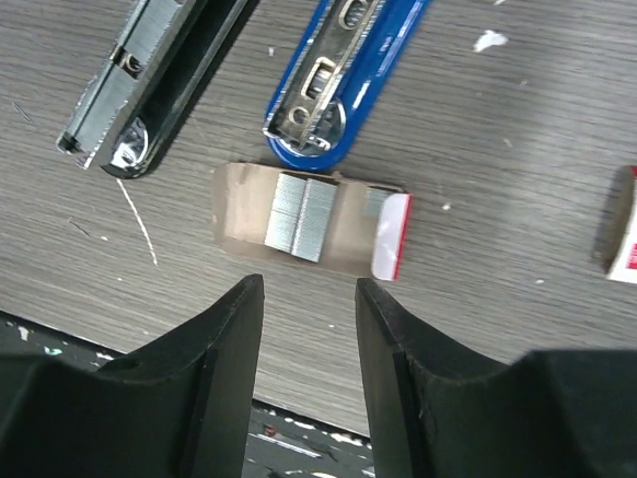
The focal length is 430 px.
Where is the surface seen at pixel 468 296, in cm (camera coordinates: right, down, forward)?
(6.5, 2.5, 18.6)

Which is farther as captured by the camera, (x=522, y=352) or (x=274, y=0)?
(x=522, y=352)

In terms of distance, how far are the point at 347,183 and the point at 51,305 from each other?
0.189m

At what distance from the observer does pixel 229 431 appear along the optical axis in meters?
0.092

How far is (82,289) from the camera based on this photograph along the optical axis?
0.771 ft

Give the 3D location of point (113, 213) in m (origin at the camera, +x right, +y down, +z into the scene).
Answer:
(-0.103, -0.013, 0.215)

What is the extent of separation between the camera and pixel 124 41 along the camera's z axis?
15.5 centimetres

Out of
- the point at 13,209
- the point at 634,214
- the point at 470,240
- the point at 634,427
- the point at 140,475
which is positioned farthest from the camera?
the point at 13,209

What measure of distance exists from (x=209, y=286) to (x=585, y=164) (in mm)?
172

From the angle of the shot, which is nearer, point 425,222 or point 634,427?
point 634,427

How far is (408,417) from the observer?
68 millimetres

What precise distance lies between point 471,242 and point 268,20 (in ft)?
0.399

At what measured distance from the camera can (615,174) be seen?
15.9 cm

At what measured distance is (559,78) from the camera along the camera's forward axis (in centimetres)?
15.3

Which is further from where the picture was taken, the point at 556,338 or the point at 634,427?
the point at 556,338

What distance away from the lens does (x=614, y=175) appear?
15.9cm

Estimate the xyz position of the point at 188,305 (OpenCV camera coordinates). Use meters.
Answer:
(-0.067, 0.035, 0.222)

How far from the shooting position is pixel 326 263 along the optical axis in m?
0.190

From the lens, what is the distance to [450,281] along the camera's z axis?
186mm

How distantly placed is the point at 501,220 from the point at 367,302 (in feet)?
0.280

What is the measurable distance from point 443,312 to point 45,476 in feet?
0.574

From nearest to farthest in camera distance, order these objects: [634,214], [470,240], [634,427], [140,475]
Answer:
[634,427]
[140,475]
[634,214]
[470,240]

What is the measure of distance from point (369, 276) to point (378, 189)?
38mm
